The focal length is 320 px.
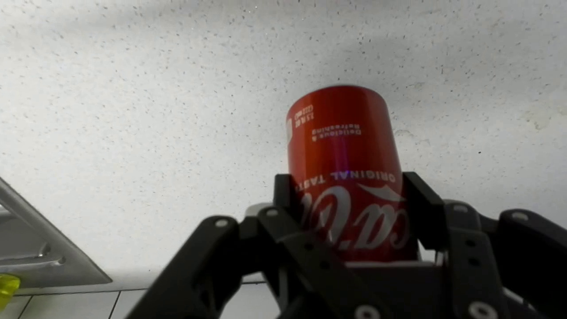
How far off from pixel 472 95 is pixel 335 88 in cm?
22.7

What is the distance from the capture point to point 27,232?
22.92 inches

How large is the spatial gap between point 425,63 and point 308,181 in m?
0.221

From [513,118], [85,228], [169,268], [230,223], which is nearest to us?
[169,268]

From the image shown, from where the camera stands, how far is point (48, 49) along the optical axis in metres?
0.308

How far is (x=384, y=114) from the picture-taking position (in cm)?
16.9

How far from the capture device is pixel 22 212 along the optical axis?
1.620 ft

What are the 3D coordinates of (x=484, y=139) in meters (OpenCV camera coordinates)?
(0.221, -0.022, 0.362)

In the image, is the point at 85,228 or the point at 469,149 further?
the point at 85,228

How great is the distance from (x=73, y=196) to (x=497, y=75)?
541mm

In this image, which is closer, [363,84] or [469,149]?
[363,84]

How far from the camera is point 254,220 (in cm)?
12.5

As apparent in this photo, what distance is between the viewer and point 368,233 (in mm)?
130

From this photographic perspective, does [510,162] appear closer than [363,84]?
No

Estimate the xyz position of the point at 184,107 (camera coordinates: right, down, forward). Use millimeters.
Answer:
(-108, -56, 347)

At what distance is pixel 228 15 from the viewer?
0.280 meters

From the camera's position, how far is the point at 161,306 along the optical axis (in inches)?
3.20

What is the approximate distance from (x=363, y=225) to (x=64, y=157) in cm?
41.7

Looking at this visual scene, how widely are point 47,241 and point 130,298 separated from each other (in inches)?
6.98

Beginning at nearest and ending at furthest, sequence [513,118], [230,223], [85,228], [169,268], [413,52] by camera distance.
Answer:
[169,268] → [230,223] → [413,52] → [513,118] → [85,228]

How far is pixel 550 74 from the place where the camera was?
0.305 metres

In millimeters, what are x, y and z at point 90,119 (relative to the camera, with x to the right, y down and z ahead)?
(-219, -45, 364)

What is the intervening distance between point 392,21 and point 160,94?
0.234 m
